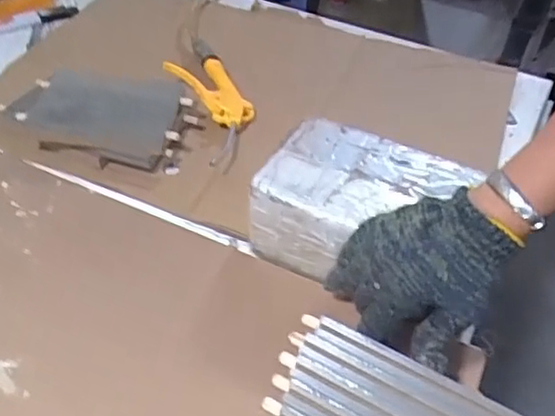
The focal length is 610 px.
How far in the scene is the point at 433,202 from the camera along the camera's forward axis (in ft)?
1.600

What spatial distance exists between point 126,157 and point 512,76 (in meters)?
0.646

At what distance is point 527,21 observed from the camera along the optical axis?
1685 mm

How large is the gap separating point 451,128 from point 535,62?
0.738m

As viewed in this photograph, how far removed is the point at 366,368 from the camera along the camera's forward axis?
395mm

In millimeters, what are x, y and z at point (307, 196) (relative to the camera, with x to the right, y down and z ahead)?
(26, -10, 544)

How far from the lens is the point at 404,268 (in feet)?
1.454

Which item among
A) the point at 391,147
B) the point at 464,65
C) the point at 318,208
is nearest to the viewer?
the point at 318,208

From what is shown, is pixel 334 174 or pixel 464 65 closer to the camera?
pixel 334 174

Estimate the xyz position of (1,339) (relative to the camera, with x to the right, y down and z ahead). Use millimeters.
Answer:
(-236, 112, 526)

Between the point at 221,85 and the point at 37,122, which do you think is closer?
the point at 37,122

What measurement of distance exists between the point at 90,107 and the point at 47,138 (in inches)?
2.52

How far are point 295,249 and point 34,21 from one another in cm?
62.2

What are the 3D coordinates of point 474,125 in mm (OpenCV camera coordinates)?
(375, -157, 1168)

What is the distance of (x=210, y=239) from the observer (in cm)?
61.9

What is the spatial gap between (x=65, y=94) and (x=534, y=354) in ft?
5.478

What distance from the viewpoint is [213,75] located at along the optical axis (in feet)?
2.700

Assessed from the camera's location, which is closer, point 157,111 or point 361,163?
point 361,163

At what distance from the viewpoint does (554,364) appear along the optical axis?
6.167ft

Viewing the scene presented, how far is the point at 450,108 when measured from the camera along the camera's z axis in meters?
1.102

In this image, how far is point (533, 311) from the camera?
6.060 feet

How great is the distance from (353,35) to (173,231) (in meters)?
0.538

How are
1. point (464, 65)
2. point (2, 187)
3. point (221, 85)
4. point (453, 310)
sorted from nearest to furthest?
1. point (453, 310)
2. point (2, 187)
3. point (221, 85)
4. point (464, 65)
